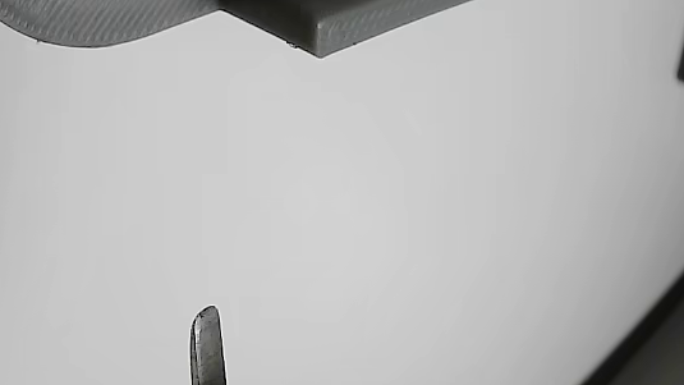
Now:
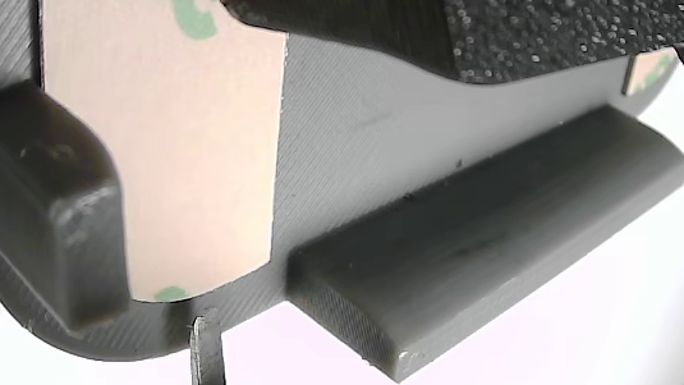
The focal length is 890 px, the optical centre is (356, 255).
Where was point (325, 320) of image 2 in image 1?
[253, 13]
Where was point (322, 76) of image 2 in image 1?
out of view
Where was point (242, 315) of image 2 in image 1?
[177, 16]
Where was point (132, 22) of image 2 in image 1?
out of view
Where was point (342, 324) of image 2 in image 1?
[267, 15]
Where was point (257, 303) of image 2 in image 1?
[191, 6]
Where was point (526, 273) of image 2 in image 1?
out of view
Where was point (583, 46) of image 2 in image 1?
out of view
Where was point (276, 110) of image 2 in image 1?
out of view
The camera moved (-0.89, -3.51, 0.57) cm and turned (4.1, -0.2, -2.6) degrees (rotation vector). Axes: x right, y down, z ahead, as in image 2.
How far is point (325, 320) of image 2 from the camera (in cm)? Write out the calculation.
Same point in image 1: (253, 13)
Lens distortion: too large to triangulate
Estimated depth ≈ 11.8 cm
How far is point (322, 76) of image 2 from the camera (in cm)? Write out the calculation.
Same point in image 1: out of view, so can't triangulate
Estimated depth ≈ 10.6 cm
